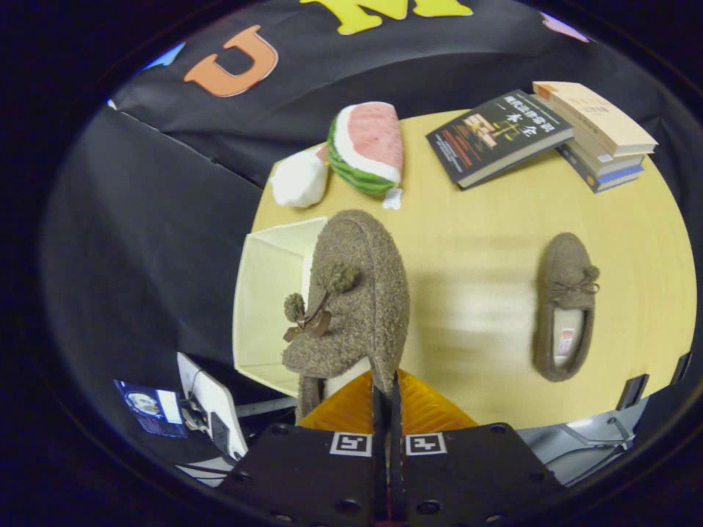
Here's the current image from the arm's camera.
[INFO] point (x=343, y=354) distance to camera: 12 centimetres.
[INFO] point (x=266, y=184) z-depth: 77 centimetres.
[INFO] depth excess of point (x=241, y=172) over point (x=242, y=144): 18 centimetres.
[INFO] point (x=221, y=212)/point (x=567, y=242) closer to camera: Point (x=567, y=242).
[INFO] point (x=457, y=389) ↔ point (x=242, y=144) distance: 110 centimetres.
